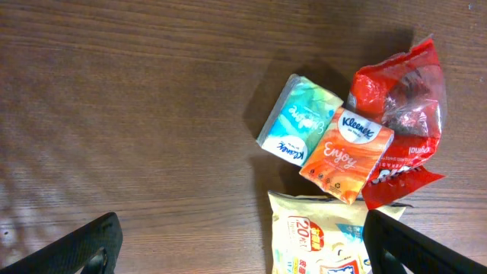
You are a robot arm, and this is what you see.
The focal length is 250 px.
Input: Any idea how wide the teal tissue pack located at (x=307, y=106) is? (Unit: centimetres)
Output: Roughly 5.1 cm
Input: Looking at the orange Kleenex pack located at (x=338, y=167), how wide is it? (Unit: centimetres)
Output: Roughly 5.0 cm
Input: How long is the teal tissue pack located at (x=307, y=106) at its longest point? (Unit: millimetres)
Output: Roughly 73 mm
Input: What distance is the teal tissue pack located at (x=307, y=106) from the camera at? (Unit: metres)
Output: Roughly 0.224 m
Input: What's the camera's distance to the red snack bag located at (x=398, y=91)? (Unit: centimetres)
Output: Roughly 21.5 cm
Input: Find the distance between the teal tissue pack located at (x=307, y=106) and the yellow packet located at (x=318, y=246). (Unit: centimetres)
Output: Roughly 13.5 cm
